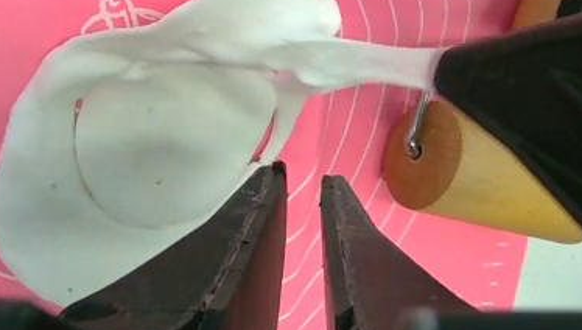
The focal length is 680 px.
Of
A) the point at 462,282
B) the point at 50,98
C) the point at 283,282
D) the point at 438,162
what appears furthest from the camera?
the point at 462,282

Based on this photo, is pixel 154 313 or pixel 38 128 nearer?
pixel 154 313

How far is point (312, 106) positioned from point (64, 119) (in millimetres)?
83

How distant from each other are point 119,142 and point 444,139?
0.11 metres

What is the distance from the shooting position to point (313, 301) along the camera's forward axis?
0.860ft

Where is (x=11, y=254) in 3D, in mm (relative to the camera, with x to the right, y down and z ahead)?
(-80, 25, 200)

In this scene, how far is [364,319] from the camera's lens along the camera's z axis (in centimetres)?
7.3

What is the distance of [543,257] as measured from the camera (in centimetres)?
32.5

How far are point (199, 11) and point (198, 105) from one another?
3.1 centimetres

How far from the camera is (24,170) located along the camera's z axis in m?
0.19

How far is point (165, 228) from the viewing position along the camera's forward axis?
0.713 feet

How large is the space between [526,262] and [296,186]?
14.1 centimetres

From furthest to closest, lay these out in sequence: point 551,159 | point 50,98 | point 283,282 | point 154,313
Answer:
point 283,282, point 50,98, point 551,159, point 154,313

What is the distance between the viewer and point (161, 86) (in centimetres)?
20.4

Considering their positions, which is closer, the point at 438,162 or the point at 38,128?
the point at 38,128

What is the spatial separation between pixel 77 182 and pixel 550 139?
132 millimetres

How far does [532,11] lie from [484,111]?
0.11m

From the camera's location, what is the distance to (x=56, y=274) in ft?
0.68

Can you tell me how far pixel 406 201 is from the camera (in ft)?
0.80

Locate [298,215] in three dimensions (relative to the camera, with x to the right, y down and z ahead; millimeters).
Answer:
(3, 18, 246)

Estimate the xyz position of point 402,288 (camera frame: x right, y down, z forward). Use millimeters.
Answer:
(14, 15, 84)

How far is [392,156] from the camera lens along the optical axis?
250 millimetres
